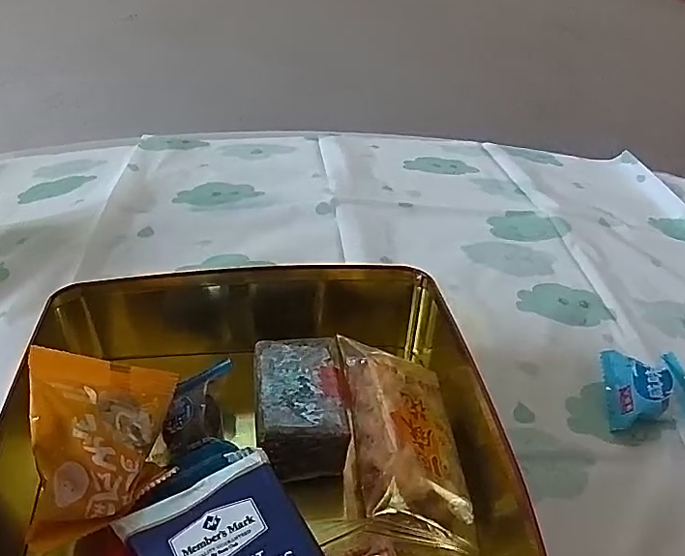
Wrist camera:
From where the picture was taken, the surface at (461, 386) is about 235 millimeters away.
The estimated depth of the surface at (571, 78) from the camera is 1201 millimeters.
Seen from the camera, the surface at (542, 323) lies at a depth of 342 millimeters.
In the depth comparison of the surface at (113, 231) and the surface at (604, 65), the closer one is the surface at (113, 231).
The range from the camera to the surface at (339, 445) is 222 millimeters.
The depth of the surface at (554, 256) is 411 millimeters.
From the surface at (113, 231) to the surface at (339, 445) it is 260 millimeters.
